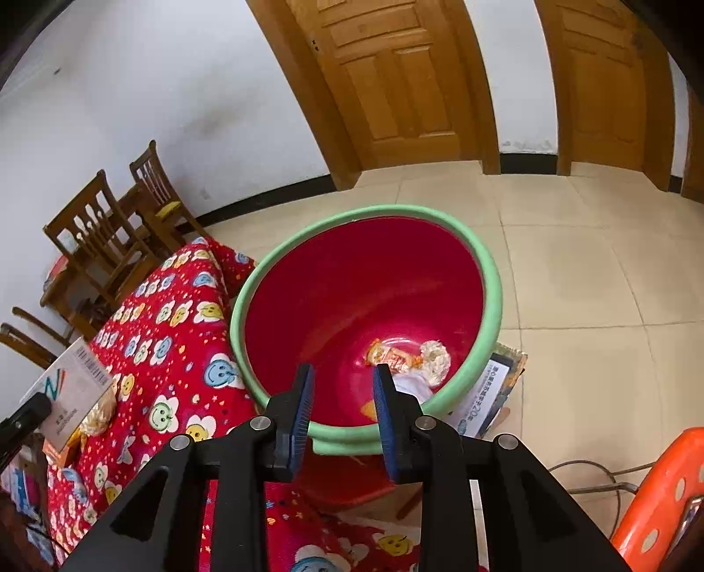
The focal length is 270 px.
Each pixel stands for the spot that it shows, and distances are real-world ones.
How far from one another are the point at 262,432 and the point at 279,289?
243mm

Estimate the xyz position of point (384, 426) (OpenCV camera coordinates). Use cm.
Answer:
(1.3, 4.2, 8.4)

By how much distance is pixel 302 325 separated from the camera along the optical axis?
0.351 metres

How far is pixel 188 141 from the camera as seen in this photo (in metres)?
1.490

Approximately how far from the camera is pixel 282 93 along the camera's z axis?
1.150 metres

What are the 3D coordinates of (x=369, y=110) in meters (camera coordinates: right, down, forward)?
(0.140, -1.132, 1.326)

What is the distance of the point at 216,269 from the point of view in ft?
1.152

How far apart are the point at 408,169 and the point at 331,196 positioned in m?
0.508

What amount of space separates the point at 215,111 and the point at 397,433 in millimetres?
1945

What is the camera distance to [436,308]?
0.360 meters

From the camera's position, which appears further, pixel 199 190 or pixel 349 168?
pixel 199 190

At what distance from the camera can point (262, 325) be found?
0.927 feet

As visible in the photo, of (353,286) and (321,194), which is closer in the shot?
(353,286)

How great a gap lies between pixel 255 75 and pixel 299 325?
1.542 metres

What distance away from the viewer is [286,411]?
8.6cm

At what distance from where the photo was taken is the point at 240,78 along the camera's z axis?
1.084m

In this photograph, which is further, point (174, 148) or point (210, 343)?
point (174, 148)

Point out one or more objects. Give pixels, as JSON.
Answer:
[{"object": "orange wrapper", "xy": [392, 357]}]
